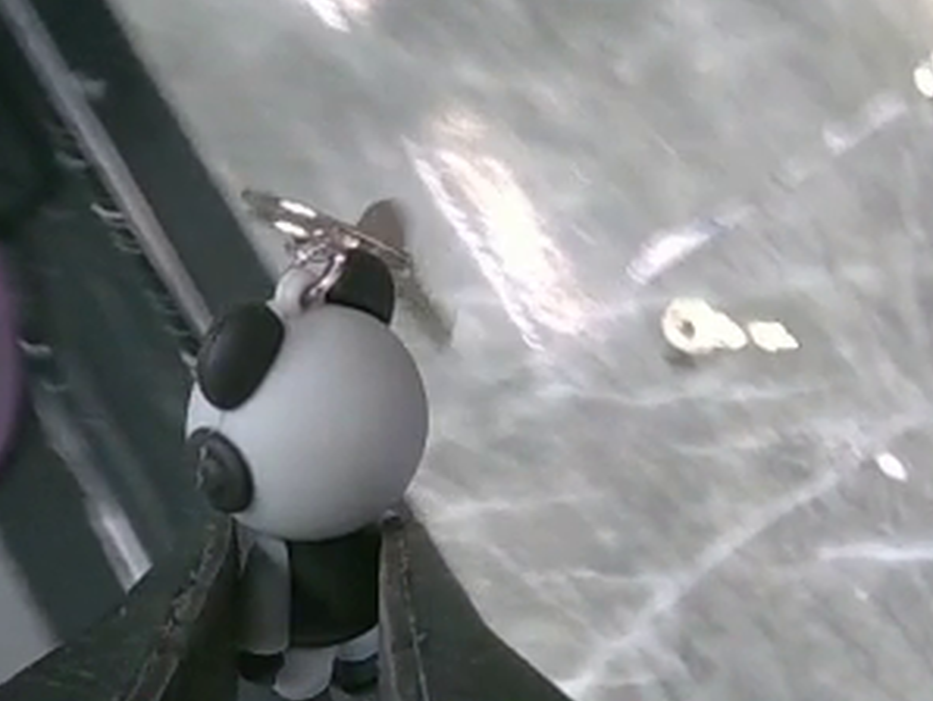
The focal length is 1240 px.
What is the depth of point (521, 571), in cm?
39.6
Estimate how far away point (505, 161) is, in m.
0.387
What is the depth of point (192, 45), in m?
0.432
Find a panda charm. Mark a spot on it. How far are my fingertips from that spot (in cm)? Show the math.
Where the fingertips would meet: pixel (307, 544), depth ~ 14.9 cm
Panda charm: pixel (305, 427), depth ~ 12.7 cm
Forward = object depth - fingertip depth = 12.7 - 14.9 = -2.2 cm
Right of the fingertips ~ 0.1 cm
Down from the fingertips ~ -1.5 cm
Total distance = sqrt(forward**2 + right**2 + down**2) = sqrt((-2.2)**2 + 0.1**2 + (-1.5)**2) = 2.7 cm
